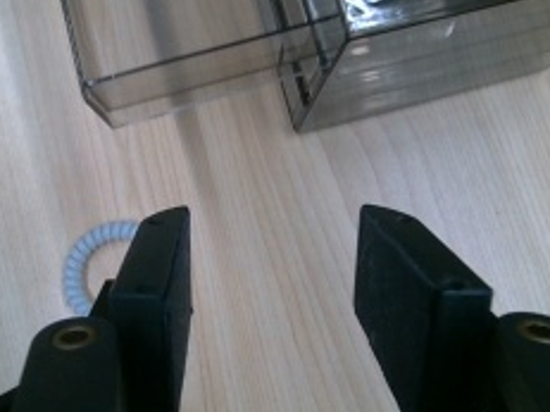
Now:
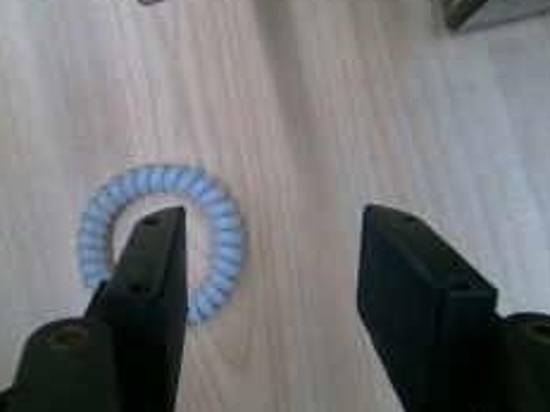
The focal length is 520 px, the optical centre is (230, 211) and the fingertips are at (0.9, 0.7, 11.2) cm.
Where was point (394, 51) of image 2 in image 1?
[264, 145]
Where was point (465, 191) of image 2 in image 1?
[316, 232]
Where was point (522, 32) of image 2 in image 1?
[339, 132]
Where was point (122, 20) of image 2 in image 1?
[91, 130]
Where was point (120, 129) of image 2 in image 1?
[90, 200]
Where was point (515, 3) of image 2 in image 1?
[331, 114]
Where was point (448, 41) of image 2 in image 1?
[296, 138]
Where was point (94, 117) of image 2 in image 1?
[73, 193]
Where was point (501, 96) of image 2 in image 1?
[331, 171]
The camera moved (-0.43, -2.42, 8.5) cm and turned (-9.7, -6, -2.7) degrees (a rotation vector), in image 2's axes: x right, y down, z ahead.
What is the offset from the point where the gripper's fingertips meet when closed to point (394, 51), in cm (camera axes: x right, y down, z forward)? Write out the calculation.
Match in image 1: (264, 145)
Lens distortion: small
Without the rotation = (264, 145) rotated by (9.7, 6, 2.7) degrees = (327, 54)
Shift in x = 327 − 394 = -67 px
Pixels from centre = 327 − 230 = 97 px
Depth = (focal length × move right − pixels from centre × move ahead) / shift = (520 × (-0.43) − 97 × 8.5) / (-67) = (-223.6 − 824.5) / (-67) = -1048.1 / (-67) = 15.6 cm
Right of the camera = (x − centre x) × depth / focal length = (394 − 230) × 15.6 / 520 = 4.9 cm
Down from the camera = (y − centre y) × depth / focal length = (51 − 211) × 15.6 / 520 = -4.8 cm
Offset = (right, down, depth) − fingertips = (4.9, -4.8, 15.6) − (0.9, 0.7, 11.2) = (4.0, -5.5, 4.4) cm
Between the fingers? no
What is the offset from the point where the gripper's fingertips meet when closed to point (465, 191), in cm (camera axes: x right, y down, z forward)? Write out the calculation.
Match in image 1: (316, 232)
Lens distortion: small
Without the rotation = (316, 232) rotated by (9.7, 6, 2.7) degrees = (375, 148)
Shift in x = 375 − 465 = -90 px
Pixels from centre = 375 − 230 = 145 px
Depth = (focal length × move right − pixels from centre × move ahead) / shift = (520 × (-0.43) − 145 × 8.5) / (-90) = (-223.6 − 1232.5) / (-90) = -1456.1 / (-90) = 16.2 cm
Right of the camera = (x − centre x) × depth / focal length = (465 − 230) × 16.2 / 520 = 7.3 cm
Down from the camera = (y − centre y) × depth / focal length = (191 − 211) × 16.2 / 520 = -0.6 cm
Offset = (right, down, depth) − fingertips = (7.3, -0.6, 16.2) − (0.9, 0.7, 11.2) = (6.4, -1.3, 5.0) cm
Between the fingers? no
